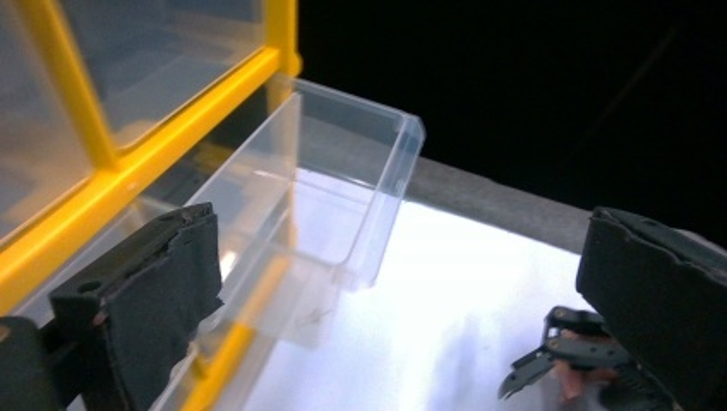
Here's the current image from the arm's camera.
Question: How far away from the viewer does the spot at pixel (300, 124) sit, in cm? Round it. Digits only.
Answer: 24

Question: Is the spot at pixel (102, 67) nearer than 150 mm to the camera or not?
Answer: Yes

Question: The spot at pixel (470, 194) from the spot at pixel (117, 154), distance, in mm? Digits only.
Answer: 1313

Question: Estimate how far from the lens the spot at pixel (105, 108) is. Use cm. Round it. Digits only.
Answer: 12

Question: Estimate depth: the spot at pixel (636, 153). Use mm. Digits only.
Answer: 1103

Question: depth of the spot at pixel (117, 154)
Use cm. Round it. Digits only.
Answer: 13

